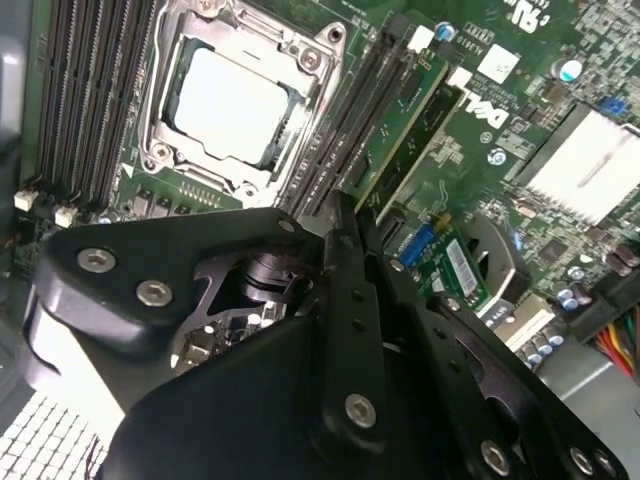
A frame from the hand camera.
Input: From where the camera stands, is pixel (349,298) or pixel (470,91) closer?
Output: pixel (349,298)
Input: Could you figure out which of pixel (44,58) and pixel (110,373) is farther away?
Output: pixel (44,58)
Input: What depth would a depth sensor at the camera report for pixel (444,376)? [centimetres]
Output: 8.1 cm
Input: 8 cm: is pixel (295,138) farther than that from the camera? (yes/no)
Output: yes
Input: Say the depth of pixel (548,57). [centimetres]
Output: 16.4 cm
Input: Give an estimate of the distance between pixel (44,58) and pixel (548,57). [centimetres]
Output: 21.8 cm
